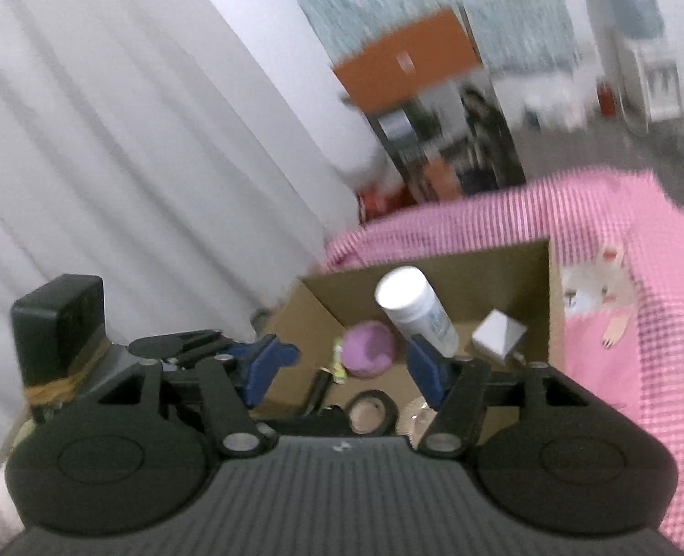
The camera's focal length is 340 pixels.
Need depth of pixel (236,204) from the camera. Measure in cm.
approximately 137.1 cm

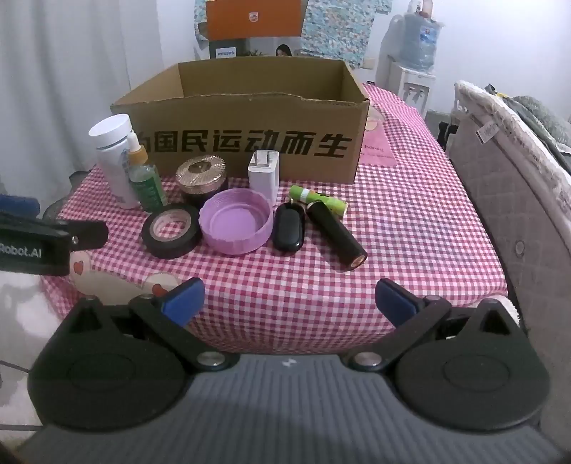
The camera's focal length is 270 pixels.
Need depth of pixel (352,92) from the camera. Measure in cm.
approximately 31.3 cm

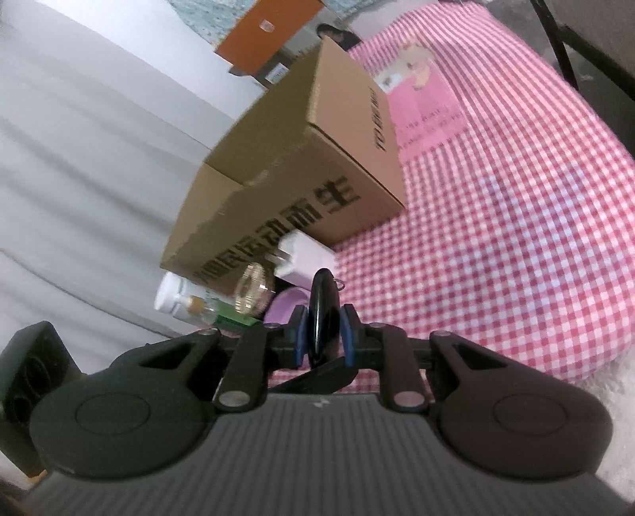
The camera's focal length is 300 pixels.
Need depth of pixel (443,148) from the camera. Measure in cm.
approximately 24.2 cm

